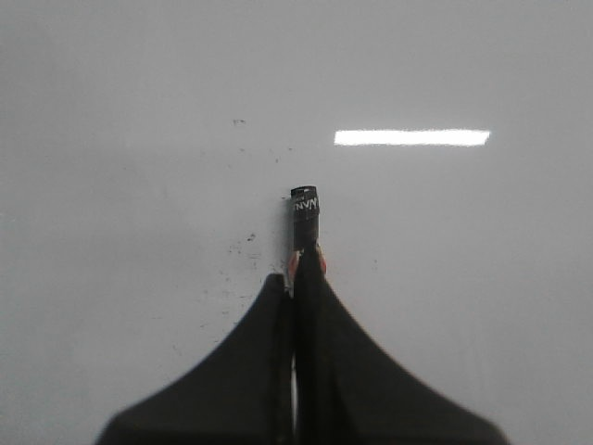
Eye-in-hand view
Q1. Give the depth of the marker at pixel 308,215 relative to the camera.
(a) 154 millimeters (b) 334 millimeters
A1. (b) 334 millimeters

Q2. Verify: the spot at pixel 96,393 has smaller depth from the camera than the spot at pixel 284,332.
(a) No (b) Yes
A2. (a) No

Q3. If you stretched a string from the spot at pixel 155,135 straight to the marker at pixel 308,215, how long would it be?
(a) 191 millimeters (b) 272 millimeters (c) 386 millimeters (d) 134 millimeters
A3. (d) 134 millimeters

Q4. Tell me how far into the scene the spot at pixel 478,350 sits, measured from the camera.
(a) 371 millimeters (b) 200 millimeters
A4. (a) 371 millimeters

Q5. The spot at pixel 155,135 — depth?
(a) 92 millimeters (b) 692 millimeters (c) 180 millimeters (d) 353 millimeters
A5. (d) 353 millimeters

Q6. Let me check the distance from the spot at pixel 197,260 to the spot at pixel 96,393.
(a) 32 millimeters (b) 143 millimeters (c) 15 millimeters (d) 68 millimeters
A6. (b) 143 millimeters

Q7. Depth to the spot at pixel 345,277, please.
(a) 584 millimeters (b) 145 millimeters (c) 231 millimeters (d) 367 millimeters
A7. (d) 367 millimeters

